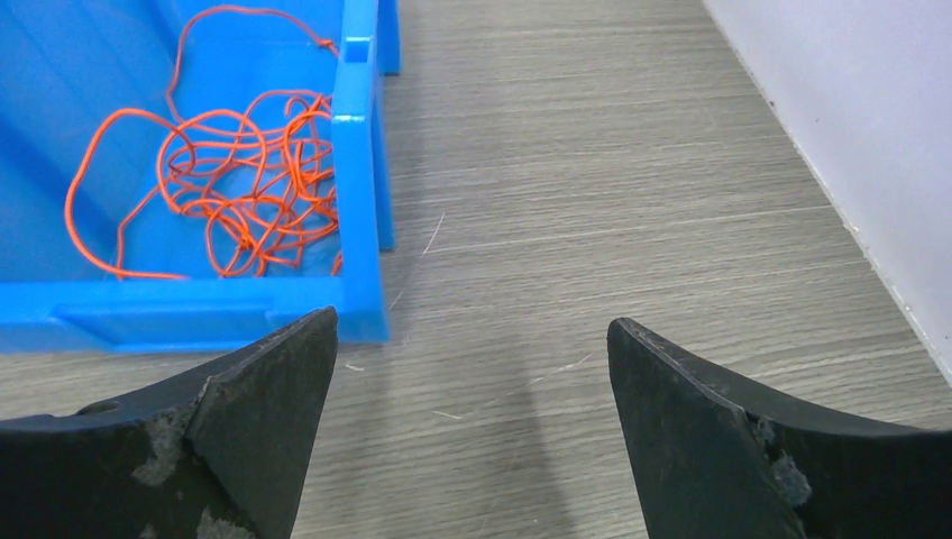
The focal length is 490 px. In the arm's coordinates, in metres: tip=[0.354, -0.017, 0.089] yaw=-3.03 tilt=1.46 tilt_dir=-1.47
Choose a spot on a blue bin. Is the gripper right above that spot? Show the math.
Blue bin: pixel (88, 49)
Spot straight below the gripper: (463, 403)
Offset right in the image ≈ -0.179 m
Offset up in the image ≈ 0.140 m
Image right, in the arm's axes = (cos(yaw), sin(yaw)) = (cos(-3.03), sin(-3.03)) = (-0.994, -0.111)
Image up, in the arm's axes = (-sin(yaw), cos(yaw)) = (0.111, -0.994)
Move = offset right × image right + offset up × image up = -0.179 × (-0.994, -0.111) + 0.140 × (0.111, -0.994) = (0.193, -0.119) m
Goal = tip + move = (0.354, -0.017) + (0.193, -0.119) = (0.547, -0.136) m
Length of the move = √(0.193² + (-0.119)²) = 0.227 m
Lined up (within 0.02 m)? 0.227 ≥ 0.02, so no
